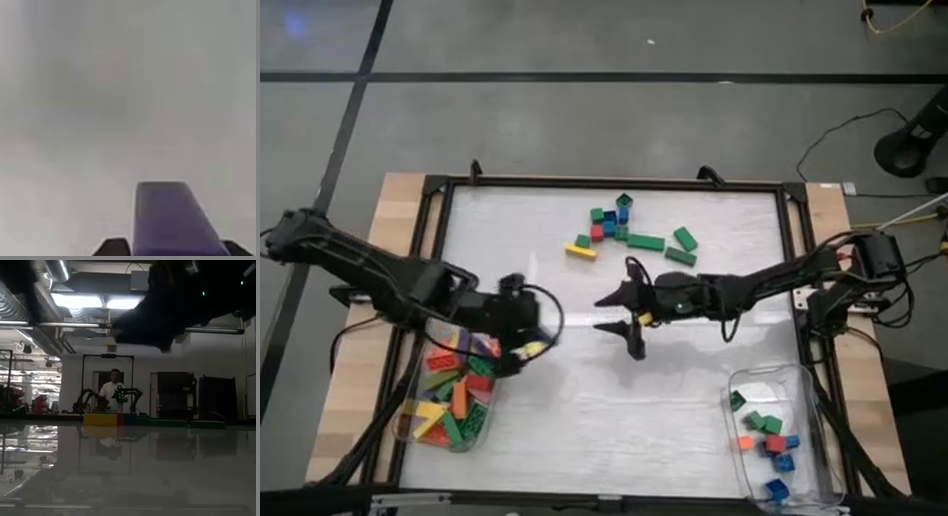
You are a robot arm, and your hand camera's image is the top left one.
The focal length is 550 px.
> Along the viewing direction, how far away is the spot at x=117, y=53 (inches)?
13.1 in.
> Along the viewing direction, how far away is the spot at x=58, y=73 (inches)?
12.8 in.
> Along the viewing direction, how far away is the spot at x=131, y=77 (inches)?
12.9 in.
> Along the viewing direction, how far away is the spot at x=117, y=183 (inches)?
11.9 in.
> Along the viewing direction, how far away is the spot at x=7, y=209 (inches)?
11.5 in.
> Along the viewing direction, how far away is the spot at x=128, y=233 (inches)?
11.6 in.
